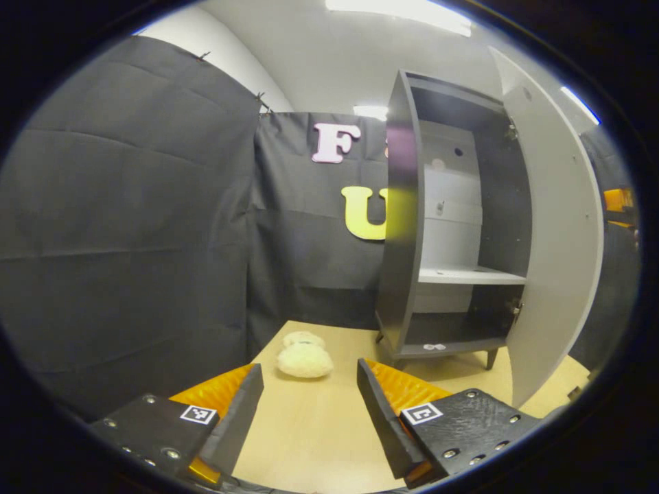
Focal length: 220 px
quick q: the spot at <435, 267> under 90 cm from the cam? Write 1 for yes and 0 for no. 1
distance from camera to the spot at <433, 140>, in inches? 27.6 in
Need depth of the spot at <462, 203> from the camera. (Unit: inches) 27.6 in
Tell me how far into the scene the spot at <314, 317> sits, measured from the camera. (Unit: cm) 113.5 cm
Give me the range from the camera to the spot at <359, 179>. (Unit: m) 1.278 m
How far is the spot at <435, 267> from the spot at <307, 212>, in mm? 784 mm
